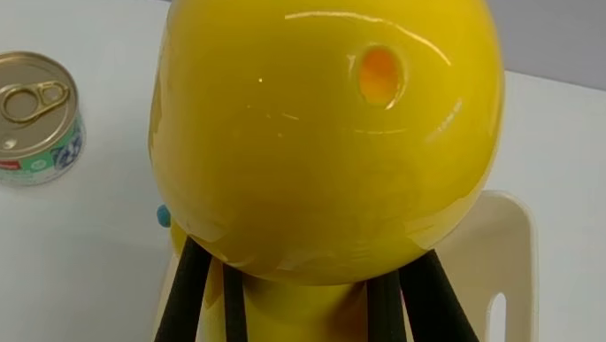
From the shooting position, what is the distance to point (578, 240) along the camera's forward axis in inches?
14.40

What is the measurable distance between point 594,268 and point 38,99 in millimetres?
338

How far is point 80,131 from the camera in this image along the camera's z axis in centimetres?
32.9

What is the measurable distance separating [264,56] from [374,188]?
2.2 cm

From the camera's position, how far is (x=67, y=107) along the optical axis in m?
0.308

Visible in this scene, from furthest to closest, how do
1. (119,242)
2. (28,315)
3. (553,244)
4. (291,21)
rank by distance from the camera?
(553,244), (119,242), (28,315), (291,21)

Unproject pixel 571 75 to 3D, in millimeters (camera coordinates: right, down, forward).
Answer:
(182, -63, 418)

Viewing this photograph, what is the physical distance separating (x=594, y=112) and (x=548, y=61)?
0.049 m

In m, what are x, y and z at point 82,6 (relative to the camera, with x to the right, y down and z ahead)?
(-0.149, -0.110, 0.385)

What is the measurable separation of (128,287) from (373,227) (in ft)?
0.821

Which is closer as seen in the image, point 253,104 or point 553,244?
point 253,104

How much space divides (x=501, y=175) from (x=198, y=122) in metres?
0.331

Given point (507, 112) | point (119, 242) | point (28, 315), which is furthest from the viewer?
point (507, 112)

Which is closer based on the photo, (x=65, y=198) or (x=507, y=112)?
(x=65, y=198)

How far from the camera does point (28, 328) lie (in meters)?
0.280

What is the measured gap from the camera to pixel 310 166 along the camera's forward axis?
3.00 inches

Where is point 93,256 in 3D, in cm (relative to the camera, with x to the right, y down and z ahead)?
(-11.6, 4.7, 30.6)

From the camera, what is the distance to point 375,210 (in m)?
0.079

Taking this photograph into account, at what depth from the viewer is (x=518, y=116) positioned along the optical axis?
0.405 metres

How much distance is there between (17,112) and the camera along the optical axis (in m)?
0.302

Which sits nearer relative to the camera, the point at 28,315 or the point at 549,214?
the point at 28,315

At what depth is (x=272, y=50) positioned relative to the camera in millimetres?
75

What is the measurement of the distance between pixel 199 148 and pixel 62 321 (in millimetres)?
248
